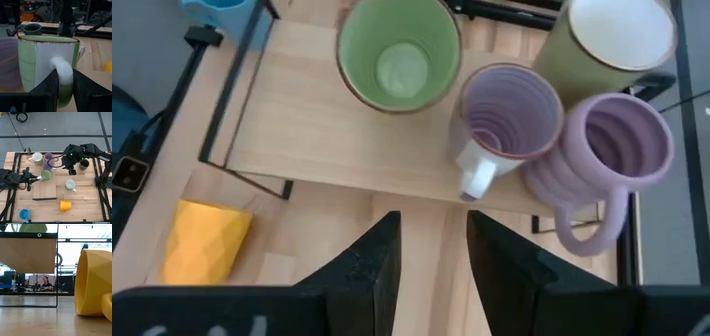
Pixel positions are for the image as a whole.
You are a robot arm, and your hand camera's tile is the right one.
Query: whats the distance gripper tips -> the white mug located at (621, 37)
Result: about 25.9 centimeters
